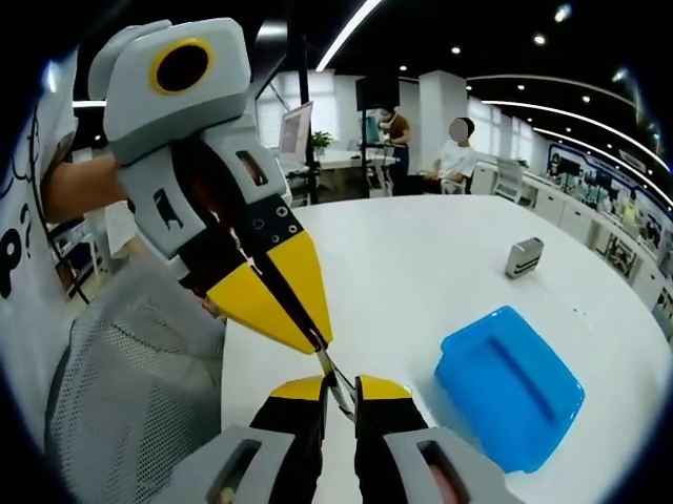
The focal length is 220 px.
the point at <432, 144> range from camera = 3.341 meters.
the point at <478, 207> compared to the point at <391, 166>, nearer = The point at <478, 207>.
distance from camera to the point at <523, 322> = 0.187 meters.
